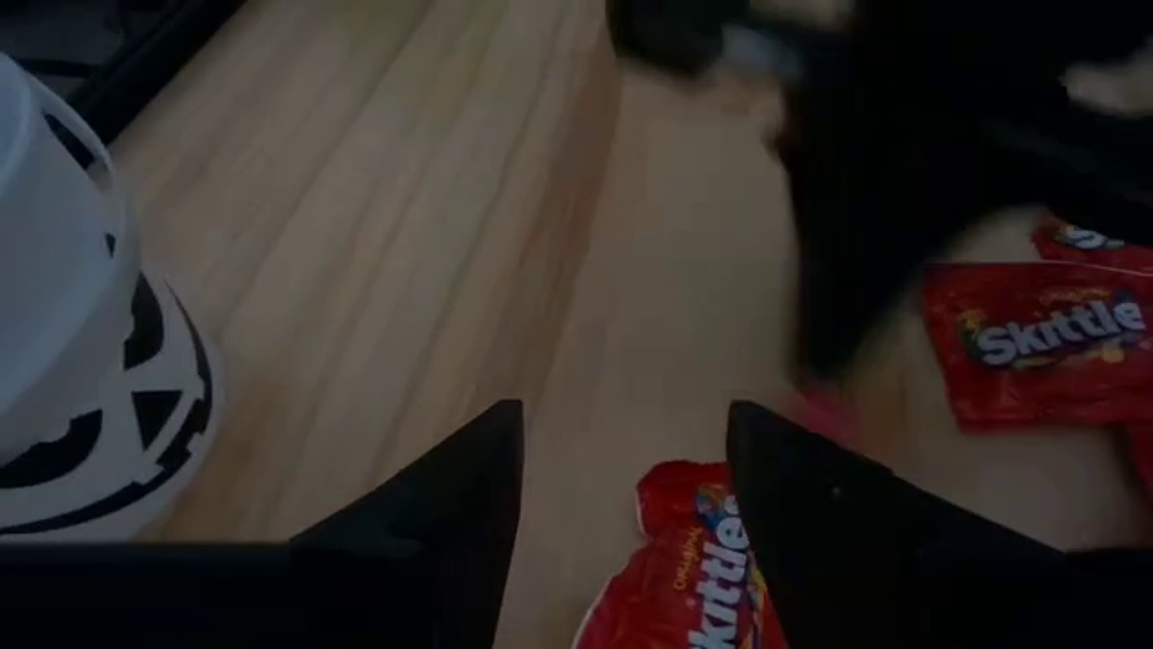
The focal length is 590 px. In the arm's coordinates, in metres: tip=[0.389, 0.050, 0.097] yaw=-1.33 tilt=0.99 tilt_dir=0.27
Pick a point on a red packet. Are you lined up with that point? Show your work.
Red packet: pixel (701, 559)
Where the gripper would land if lowered vertically: (629, 562)
Gap right in the image ≈ 0.021 m
Gap up in the image ≈ -0.001 m
Image right, in the arm's axes = (cos(yaw), sin(yaw)) = (cos(-1.33), sin(-1.33)) = (0.238, -0.971)
Image up, in the arm's axes = (-sin(yaw), cos(yaw)) = (0.971, 0.238)
Move = gap right · image right + gap up · image up = 0.021 · (0.238, -0.971) + (-0.001) · (0.971, 0.238) = (0.004, -0.021) m
Target = tip + move = (0.389, 0.050) + (0.004, -0.021) = (0.393, 0.029) m
Length of the move = √(0.004² + (-0.021)²) = 0.021 m
Lined up (within 0.02 m)? 0.021 ≥ 0.02, so no
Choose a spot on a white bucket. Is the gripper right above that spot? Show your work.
White bucket: pixel (74, 361)
Where the gripper would land if lowered vertically: (629, 562)
Gap right in the image ≈ -0.146 m
Gap up in the image ≈ 0.035 m
Image right, in the arm's axes = (cos(yaw), sin(yaw)) = (cos(-1.33), sin(-1.33)) = (0.238, -0.971)
Image up, in the arm's axes = (-sin(yaw), cos(yaw)) = (0.971, 0.238)
Move = gap right · image right + gap up · image up = -0.146 · (0.238, -0.971) + 0.035 · (0.971, 0.238) = (-0.001, 0.150) m
Target = tip + move = (0.389, 0.050) + (-0.001, 0.150) = (0.388, 0.200) m
Length of the move = √((-0.001)² + 0.150²) = 0.150 m
Lined up (within 0.02 m)? 0.150 ≥ 0.02, so no
